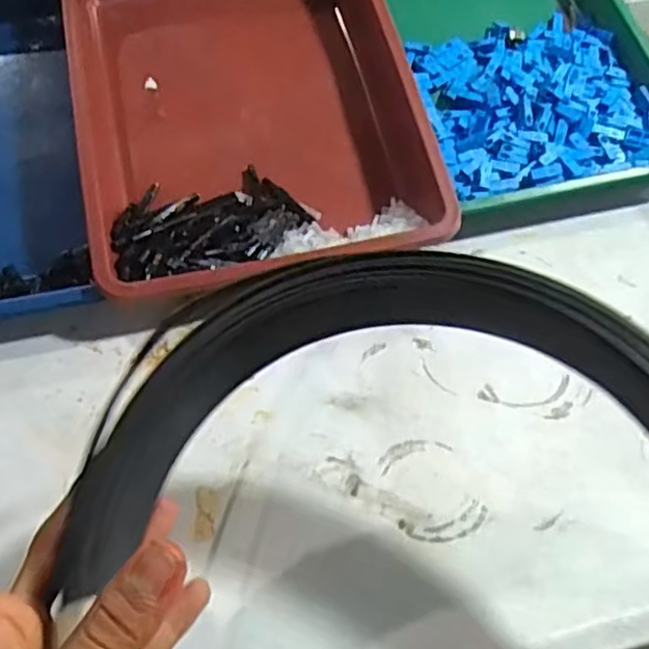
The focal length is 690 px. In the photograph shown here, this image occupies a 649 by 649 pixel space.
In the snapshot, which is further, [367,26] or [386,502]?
[367,26]

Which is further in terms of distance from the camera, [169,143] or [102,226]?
[169,143]

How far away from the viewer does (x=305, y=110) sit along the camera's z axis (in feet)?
1.921

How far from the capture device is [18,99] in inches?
22.14

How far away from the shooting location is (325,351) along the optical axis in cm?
46.8

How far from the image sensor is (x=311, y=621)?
0.346m

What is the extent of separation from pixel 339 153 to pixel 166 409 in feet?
1.113

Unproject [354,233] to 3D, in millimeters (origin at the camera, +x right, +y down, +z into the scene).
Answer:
(24, -72, 542)

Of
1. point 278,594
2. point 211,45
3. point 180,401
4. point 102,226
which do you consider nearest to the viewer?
point 180,401

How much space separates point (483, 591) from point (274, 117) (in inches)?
15.83

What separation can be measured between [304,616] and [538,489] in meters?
0.145

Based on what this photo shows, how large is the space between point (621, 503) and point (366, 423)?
146mm

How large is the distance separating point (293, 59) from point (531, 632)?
48.7cm

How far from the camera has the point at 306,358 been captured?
1.525 feet

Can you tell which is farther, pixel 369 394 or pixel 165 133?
pixel 165 133

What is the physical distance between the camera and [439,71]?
60.6 cm

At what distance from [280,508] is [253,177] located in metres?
0.279

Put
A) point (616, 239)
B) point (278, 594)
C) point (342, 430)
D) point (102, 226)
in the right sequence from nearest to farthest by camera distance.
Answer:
point (278, 594) < point (342, 430) < point (102, 226) < point (616, 239)

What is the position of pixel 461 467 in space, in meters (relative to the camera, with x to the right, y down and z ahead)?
(0.079, 0.082, 0.404)

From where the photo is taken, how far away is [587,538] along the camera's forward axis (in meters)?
0.369

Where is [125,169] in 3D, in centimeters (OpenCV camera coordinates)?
(-16.2, -12.5, 54.8)

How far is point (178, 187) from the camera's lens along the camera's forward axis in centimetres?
54.2

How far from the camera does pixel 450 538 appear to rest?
14.77 inches
